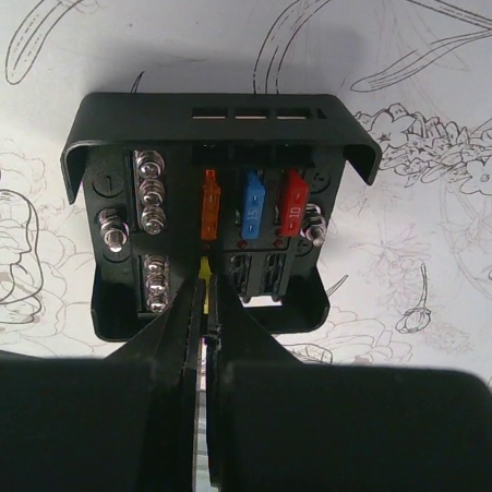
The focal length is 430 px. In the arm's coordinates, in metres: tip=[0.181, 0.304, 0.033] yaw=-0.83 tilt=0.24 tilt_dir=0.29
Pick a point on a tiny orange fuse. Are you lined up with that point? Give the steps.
Tiny orange fuse: at (212, 191)
Spot straight below the gripper: (187, 229)
Offset right in the picture ≈ 0.007 m
Offset up in the picture ≈ 0.039 m
Picture right, in the arm's axes = (cos(yaw), sin(yaw)) = (cos(-0.83), sin(-0.83)) = (0.675, -0.738)
Picture up, in the arm's axes = (-sin(yaw), cos(yaw)) = (0.738, 0.675)
Move = offset right * picture right + offset up * picture up = 0.007 * (0.675, -0.738) + 0.039 * (0.738, 0.675) = (0.034, 0.021) m
Goal = tip + move = (0.181, 0.304) + (0.034, 0.021) = (0.215, 0.325) m
Distance to move = sqrt(0.034^2 + 0.021^2) = 0.040 m
Lined up (within 0.02 m)? 0.040 >= 0.02, so no
